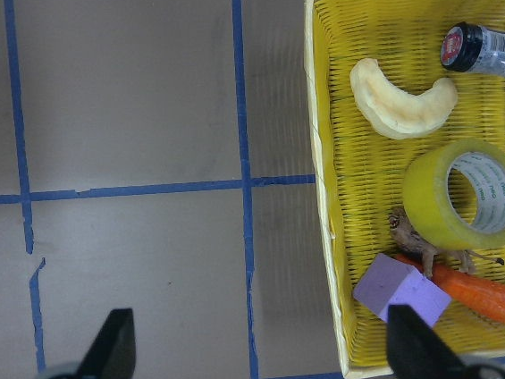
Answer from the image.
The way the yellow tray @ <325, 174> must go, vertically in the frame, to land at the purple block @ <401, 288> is down.
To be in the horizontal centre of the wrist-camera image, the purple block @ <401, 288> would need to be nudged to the left.
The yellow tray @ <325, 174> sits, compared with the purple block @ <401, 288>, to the left in the photo.
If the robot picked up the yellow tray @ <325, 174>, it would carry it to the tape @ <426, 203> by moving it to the right in the frame.
